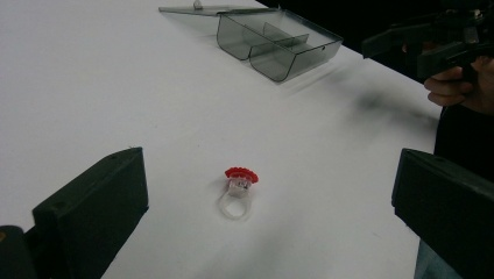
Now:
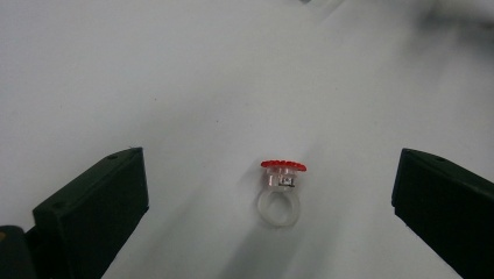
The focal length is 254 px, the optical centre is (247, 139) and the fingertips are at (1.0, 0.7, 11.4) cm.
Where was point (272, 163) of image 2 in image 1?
[233, 170]
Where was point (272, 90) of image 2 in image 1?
[243, 132]
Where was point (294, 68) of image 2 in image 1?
[262, 121]
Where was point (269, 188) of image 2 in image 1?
[229, 192]
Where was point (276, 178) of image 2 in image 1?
[235, 181]
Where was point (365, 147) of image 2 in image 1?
[310, 176]
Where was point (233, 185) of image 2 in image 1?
[202, 188]
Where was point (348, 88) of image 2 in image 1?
[301, 138]
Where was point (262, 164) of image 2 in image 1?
[226, 172]
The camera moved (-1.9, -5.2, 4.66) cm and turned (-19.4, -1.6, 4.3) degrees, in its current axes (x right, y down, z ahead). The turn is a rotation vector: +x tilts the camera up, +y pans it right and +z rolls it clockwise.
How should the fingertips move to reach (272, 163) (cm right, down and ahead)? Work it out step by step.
Same point in image 1: (233, 170)
Lens distortion: small
Without the rotation = (233, 170) rotated by (19.4, 1.6, -4.3) degrees = (239, 84)
Parallax in y = 84 - 163 = -79 px
Pixels from centre = 84 - 139 = -55 px
Depth = (focal length * move down - pixels from centre * move ahead) / parallax = (254 * (-5.2) - (-55) * 4.66) / (-79) = (-1320.8 - (-256.3)) / (-79) = -1064.5 / (-79) = 13.5 cm
Right of the camera = (x - centre x) * depth / focal length = (272 - 247) * 13.5 / 254 = 1.3 cm
Down from the camera = (y - centre y) * depth / focal length = (163 - 139) * 13.5 / 254 = 1.3 cm
Offset = (right, down, depth) - fingertips = (1.3, 1.3, 13.5) - (1.0, 0.7, 11.4) = (0.3, 0.6, 2.1) cm
Between the fingers? no
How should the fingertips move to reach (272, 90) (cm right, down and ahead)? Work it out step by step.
Same point in image 1: (243, 132)
Lens distortion: small
Without the rotation = (243, 132) rotated by (19.4, 1.6, -4.3) degrees = (246, 42)
Parallax in y = 42 - 90 = -48 px
Pixels from centre = 42 - 139 = -97 px
Depth = (focal length * move down - pixels from centre * move ahead) / parallax = (254 * (-5.2) - (-97) * 4.66) / (-48) = (-1320.8 - (-452.02)) / (-48) = -868.78 / (-48) = 18.1 cm
Right of the camera = (x - centre x) * depth / focal length = (272 - 247) * 18.1 / 254 = 1.8 cm
Down from the camera = (y - centre y) * depth / focal length = (90 - 139) * 18.1 / 254 = -3.5 cm
Offset = (right, down, depth) - fingertips = (1.8, -3.5, 18.1) - (1.0, 0.7, 11.4) = (0.8, -4.2, 6.7) cm
Between the fingers? no
